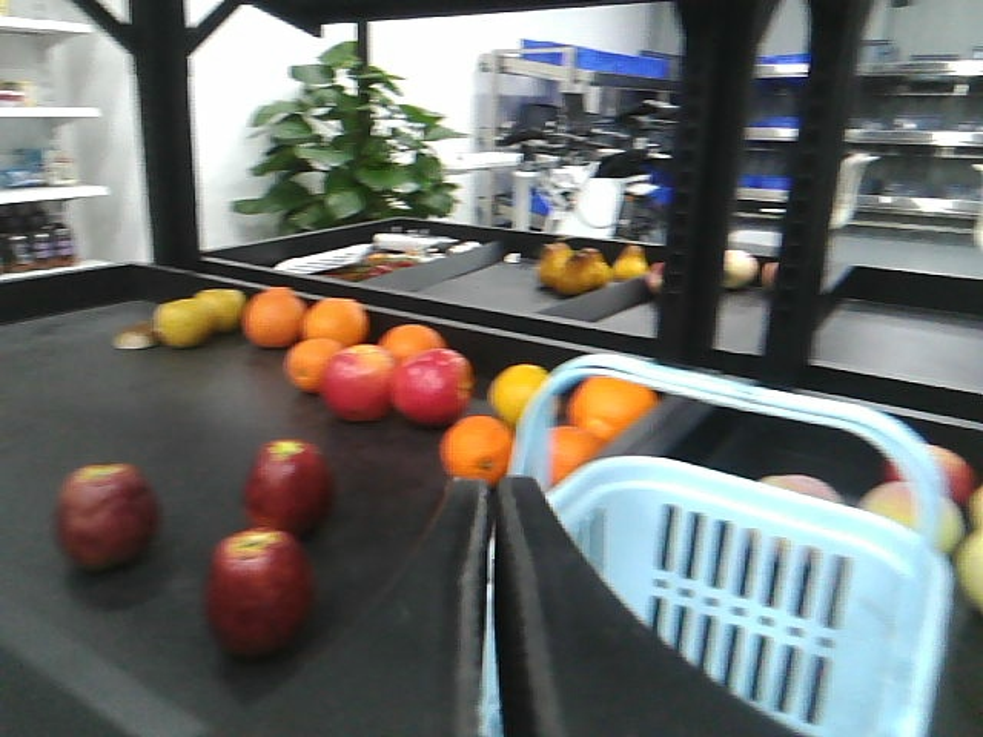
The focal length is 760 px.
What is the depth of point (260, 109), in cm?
297.9
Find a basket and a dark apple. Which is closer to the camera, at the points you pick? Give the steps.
Basket: at (807, 602), depth: about 43.6 cm
Dark apple: at (261, 576), depth: about 48.9 cm
Compare the depths: 43.6 < 48.9
Closer to the camera: basket
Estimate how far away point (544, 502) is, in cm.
10.5
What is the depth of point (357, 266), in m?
1.631
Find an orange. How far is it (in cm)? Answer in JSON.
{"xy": [476, 444], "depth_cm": 72.2}
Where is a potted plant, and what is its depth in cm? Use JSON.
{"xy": [349, 157], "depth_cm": 283.5}
